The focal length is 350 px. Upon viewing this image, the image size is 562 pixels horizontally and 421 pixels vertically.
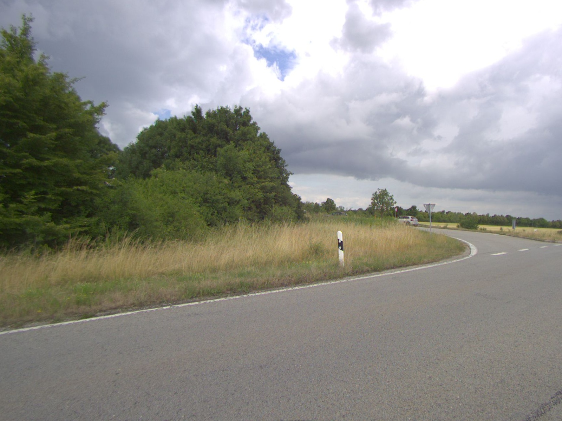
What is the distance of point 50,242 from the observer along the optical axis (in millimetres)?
10748

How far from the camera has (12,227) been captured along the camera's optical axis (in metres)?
10.7

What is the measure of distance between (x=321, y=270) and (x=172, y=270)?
3400mm

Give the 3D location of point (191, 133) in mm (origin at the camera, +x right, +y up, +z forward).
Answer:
(-7087, 5875, 27993)

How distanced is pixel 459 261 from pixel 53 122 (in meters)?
13.3

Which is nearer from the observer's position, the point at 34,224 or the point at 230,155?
the point at 34,224

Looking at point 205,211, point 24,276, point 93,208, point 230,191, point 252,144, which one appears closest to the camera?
point 24,276

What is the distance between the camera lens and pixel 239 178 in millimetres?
24036

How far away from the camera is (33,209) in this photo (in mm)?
11116

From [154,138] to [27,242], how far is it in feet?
75.7

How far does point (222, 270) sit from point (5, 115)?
7.56 metres

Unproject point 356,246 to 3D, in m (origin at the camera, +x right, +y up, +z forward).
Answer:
(2.96, -1.34, 13.36)

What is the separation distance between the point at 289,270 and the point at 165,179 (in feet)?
45.1

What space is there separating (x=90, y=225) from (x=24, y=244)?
6.15ft

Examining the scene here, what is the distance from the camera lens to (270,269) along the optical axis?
25.5 ft

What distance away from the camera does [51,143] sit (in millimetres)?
12104

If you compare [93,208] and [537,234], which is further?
[537,234]

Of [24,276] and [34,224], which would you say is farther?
[34,224]

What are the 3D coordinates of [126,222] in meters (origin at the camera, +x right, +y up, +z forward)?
(-5.50, -0.41, 12.68)

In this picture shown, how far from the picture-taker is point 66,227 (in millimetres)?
10878

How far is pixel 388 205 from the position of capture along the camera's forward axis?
65566 mm

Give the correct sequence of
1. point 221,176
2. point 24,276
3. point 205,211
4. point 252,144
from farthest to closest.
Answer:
point 252,144
point 221,176
point 205,211
point 24,276

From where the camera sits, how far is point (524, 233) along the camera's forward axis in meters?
24.7
